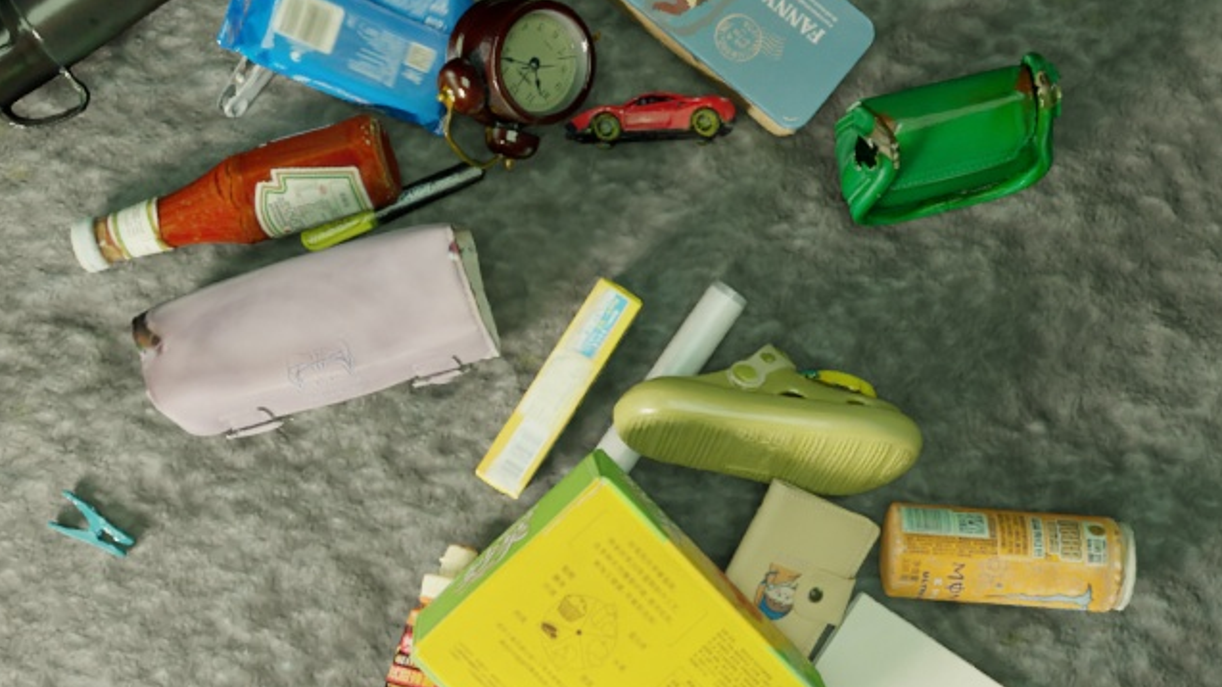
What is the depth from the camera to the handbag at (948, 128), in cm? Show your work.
Edges: (836, 171), (1060, 110)
True span parallel to the image plane ≈ 13.9 cm
Apparent span = √((1060 − 836)² + (171 − 110)²) = 232 px
Focal length ≈ 1760 px
Depth = focal length × true span ÷ apparent span = 1760 × 13.9 ÷ 232 = 105.4 cm
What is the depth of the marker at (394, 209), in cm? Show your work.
Edges: (302, 246), (484, 167)
True span parallel to the image plane ≈ 12.5 cm
Apparent span = √((484 − 302)² + (246 − 167)²) = 198 px
Depth = focal length × true span ÷ apparent span = 1760 × 12.5 ÷ 198 = 111.1 cm
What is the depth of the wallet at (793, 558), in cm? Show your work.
Edges: (869, 518), (802, 653)
True span parallel to the image plane ≈ 9.3 cm
Apparent span = √((869 − 802)² + (653 − 518)²) = 151 px
Depth = focal length × true span ÷ apparent span = 1760 × 9.3 ÷ 151 = 108.4 cm
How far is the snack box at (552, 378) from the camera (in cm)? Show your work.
Edges: (623, 287), (494, 489)
True span parallel to the image plane ≈ 14.6 cm
Apparent span = √((623 − 494)² + (489 − 287)²) = 240 px
Depth = focal length × true span ÷ apparent span = 1760 × 14.6 ÷ 240 = 107.1 cm
